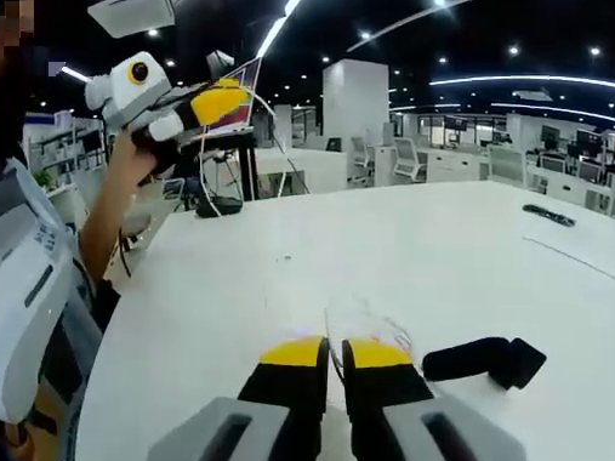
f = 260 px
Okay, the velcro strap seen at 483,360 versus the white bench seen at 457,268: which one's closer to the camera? the velcro strap
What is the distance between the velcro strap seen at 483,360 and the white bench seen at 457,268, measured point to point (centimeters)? 17.5 cm
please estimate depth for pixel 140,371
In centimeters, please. 13.7 cm
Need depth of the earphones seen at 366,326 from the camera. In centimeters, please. 18.5 cm
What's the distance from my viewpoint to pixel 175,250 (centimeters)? 34.4 cm
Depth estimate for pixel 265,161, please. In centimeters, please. 206.5 cm
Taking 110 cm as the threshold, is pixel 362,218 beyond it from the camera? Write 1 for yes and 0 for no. 0
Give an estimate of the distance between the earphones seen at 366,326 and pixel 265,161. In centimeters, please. 202.8 cm
